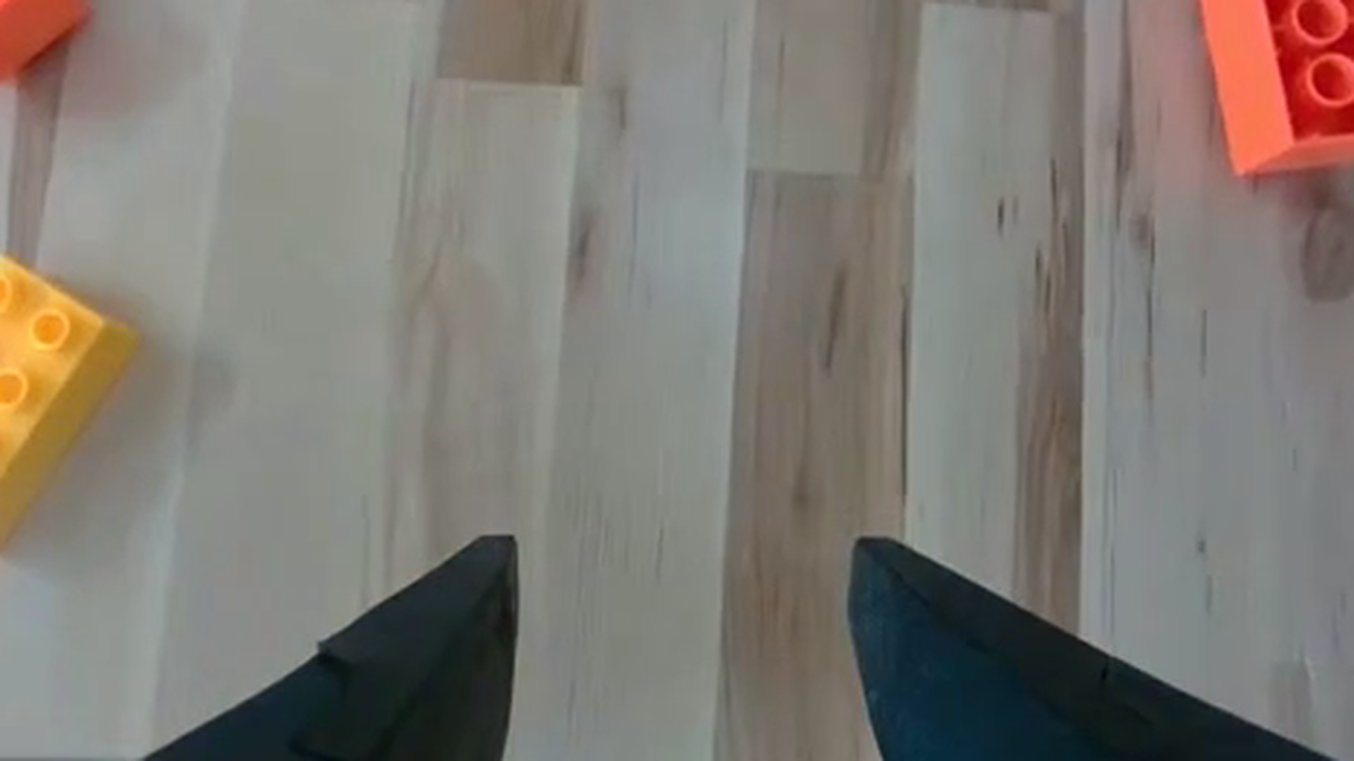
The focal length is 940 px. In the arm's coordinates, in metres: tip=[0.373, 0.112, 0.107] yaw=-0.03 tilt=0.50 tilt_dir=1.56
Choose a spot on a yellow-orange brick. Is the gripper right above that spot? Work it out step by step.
Yellow-orange brick: at (13, 374)
Where the gripper would land: (664, 575)
Error right in the picture ~ -0.149 m
Error up in the picture ~ 0.046 m
Picture right, in the arm's axes = (cos(yaw), sin(yaw)) = (cos(-0.03), sin(-0.03)) = (1.000, -0.030)
Picture up, in the arm's axes = (-sin(yaw), cos(yaw)) = (0.030, 1.000)
Move = error right * picture right + error up * picture up = -0.149 * (1.000, -0.030) + 0.046 * (0.030, 1.000) = (-0.148, 0.050) m
Goal = tip + move = (0.373, 0.112) + (-0.148, 0.050) = (0.225, 0.162) m
Distance to move = sqrt((-0.148)**2 + 0.050**2) = 0.156 m
Lined up (within 0.02 m)? 0.156 >= 0.02, so no
